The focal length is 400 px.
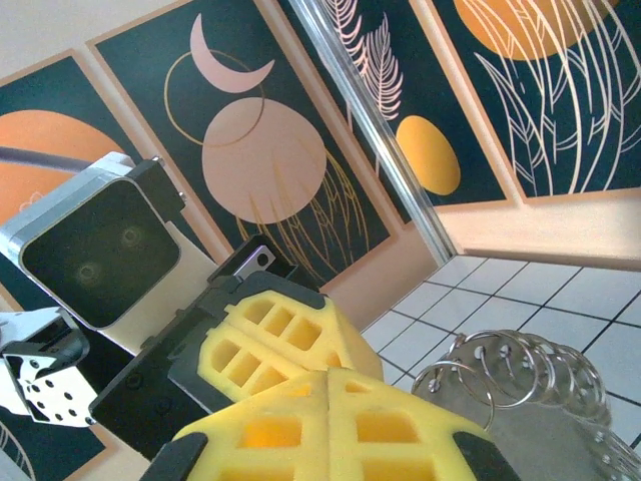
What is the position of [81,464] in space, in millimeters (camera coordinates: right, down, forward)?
(-430, 396, 706)

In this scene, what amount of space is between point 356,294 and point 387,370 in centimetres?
24.6

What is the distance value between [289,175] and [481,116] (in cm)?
37.8

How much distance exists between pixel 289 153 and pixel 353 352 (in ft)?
2.412

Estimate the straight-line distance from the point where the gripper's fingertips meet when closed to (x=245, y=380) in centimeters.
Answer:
4.2

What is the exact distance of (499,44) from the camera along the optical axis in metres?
0.532

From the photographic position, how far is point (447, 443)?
0.196 feet

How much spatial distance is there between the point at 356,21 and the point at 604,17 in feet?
1.424

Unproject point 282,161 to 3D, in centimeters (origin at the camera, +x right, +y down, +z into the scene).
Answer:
(-7.7, -17.0, 81.4)

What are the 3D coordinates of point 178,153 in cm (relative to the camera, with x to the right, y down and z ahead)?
(-26.7, -17.2, 74.6)

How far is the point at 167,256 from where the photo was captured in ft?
0.493

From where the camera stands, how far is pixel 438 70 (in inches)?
25.45

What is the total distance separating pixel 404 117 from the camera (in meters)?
0.792

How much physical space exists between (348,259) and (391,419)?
2.622 ft

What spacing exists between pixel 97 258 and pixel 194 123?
0.686 metres

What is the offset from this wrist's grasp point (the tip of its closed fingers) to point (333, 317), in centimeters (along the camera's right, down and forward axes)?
(0.2, -1.1, 3.6)

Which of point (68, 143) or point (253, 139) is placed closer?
point (68, 143)

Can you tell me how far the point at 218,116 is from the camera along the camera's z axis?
76.8 centimetres

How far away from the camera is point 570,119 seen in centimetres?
51.1

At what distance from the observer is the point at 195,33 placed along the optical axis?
746 mm

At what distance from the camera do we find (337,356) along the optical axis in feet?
0.387

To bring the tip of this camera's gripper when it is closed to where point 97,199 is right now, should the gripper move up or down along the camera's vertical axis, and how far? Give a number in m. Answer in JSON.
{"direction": "up", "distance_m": 0.049}

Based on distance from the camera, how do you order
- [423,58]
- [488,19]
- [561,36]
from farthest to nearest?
[423,58], [488,19], [561,36]

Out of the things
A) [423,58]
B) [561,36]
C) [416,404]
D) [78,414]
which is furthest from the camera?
[423,58]

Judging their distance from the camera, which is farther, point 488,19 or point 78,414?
point 488,19

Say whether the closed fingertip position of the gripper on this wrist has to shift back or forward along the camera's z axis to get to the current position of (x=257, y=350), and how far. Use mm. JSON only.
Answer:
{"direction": "forward", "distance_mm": 36}
